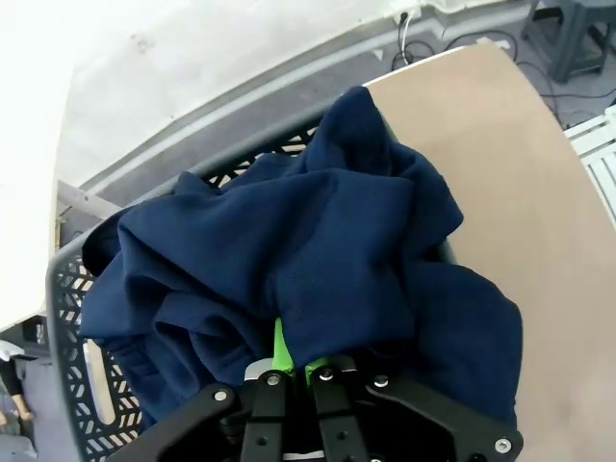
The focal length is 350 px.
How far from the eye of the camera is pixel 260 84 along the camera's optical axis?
148.8 cm

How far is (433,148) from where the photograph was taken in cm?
29.6

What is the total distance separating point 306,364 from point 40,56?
4.950 feet

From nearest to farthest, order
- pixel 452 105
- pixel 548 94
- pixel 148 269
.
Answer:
pixel 148 269 → pixel 452 105 → pixel 548 94

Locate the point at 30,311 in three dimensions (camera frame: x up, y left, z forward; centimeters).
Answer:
(-13.4, 48.3, 46.3)

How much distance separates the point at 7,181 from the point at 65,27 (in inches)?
27.63

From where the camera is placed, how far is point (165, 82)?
52.56 inches

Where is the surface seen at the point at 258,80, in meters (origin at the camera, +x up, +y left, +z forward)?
(0.702, 0.217, 1.473)

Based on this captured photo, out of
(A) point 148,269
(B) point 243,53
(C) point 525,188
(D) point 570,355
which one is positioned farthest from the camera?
(B) point 243,53

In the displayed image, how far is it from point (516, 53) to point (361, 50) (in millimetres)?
688

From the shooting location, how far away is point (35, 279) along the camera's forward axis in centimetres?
47.2

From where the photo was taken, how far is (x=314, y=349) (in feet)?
0.376

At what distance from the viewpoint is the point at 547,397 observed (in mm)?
213

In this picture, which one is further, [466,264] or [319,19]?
[319,19]

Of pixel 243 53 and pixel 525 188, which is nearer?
pixel 525 188

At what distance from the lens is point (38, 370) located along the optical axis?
1694mm

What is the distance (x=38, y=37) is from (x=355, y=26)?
130.3cm

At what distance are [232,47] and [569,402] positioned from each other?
1.499 metres

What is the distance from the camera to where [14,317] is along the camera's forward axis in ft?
1.588

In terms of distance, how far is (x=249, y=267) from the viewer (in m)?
0.128

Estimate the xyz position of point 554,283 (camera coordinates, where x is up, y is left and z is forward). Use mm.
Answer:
(-40, -205, 234)

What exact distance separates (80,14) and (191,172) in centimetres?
123.0

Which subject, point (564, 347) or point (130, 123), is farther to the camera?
point (130, 123)
